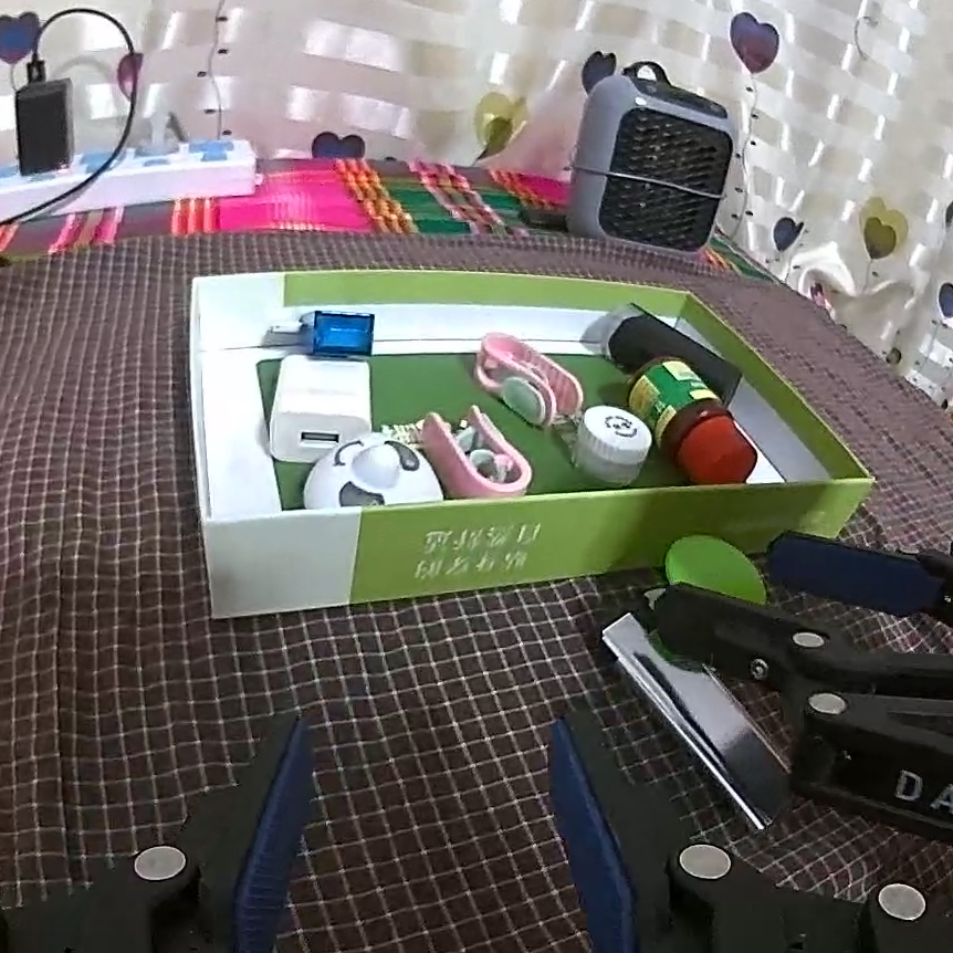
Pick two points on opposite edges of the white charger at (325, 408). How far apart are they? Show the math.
Actual size ≈ 3.2 cm
Opposite edges: (271, 408), (370, 408)
Apparent size = 370 − 271 = 99 px
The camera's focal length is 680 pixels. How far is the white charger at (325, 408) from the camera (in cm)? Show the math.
Distance = focal length × actual size ÷ apparent size = 680 × 3.2 ÷ 99 = 22.0 cm
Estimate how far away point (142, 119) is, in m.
0.413
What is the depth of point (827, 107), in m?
0.495
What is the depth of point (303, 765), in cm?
10.8
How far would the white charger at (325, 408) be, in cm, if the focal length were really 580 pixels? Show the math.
Distance = focal length × actual size ÷ apparent size = 580 × 3.2 ÷ 99 = 18.7 cm
